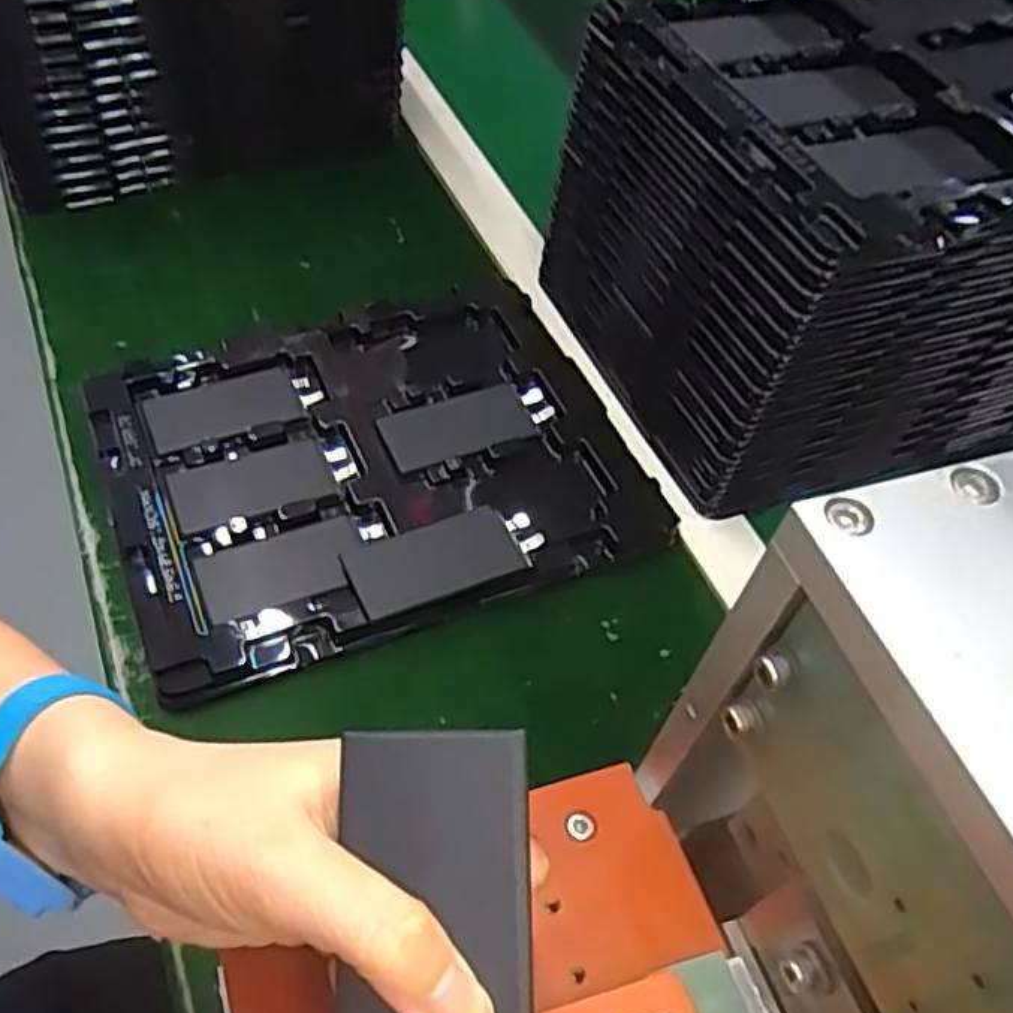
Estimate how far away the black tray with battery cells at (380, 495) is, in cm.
49.4
